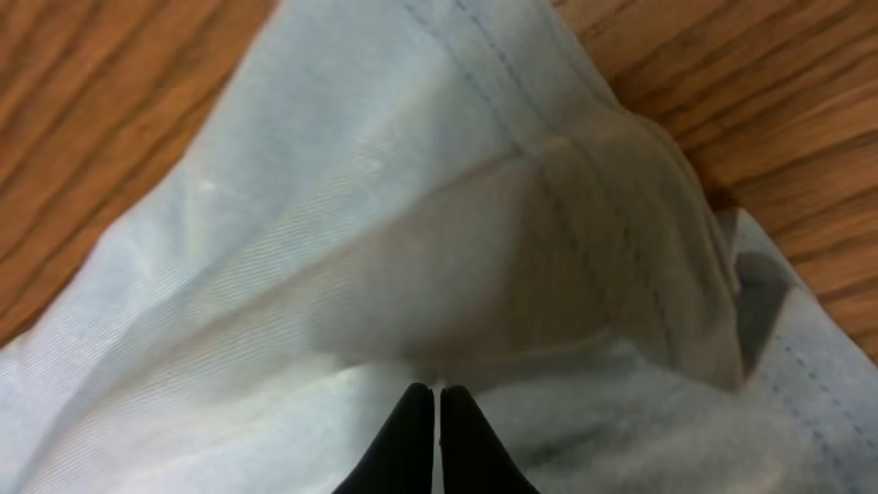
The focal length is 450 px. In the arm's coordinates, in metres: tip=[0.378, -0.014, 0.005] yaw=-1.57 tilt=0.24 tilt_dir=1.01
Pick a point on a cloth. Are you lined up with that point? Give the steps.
Cloth: pixel (421, 220)
Where the gripper would land: (440, 389)
Error right in the image ≈ -0.005 m
Error up in the image ≈ 0.039 m
Image right, in the arm's axes = (cos(yaw), sin(yaw)) = (cos(-1.57), sin(-1.57)) = (0.001, -1.000)
Image up, in the arm's axes = (-sin(yaw), cos(yaw)) = (1.000, 0.001)
Move = error right × image right + error up × image up = -0.005 × (0.001, -1.000) + 0.039 × (1.000, 0.001) = (0.039, 0.005) m
Target = tip + move = (0.378, -0.014) + (0.039, 0.005) = (0.417, -0.009) m
Length of the move = √(0.039² + 0.005²) = 0.039 m
Lined up (within 0.02 m)? 0.039 ≥ 0.02, so no
